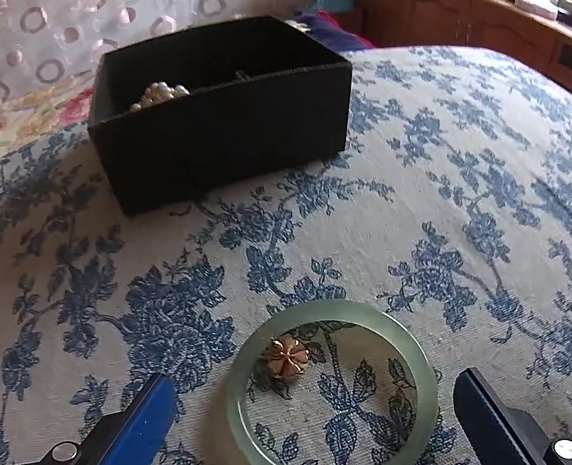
Which object lies further away from the lens, the point at x=296, y=455 or the point at x=13, y=275?
the point at x=13, y=275

How far is the point at x=385, y=426 from the point at x=498, y=257 in metres?
about 0.099 meters

If I'm looking through this camera, how far away is the point at x=170, y=183 in metres?
about 0.175 meters

Checking: how far is the point at x=385, y=426 from my camera right now in metres?
about 0.106 meters

What's the distance to the point at x=383, y=385 from the camera position in metres?
about 0.117 meters

Is the point at x=411, y=232 less than 0.1 meters from the camera? Write 1 for yes and 0 for no.
0

Distance of the point at x=498, y=257 from the lens in metres?
about 0.153 meters

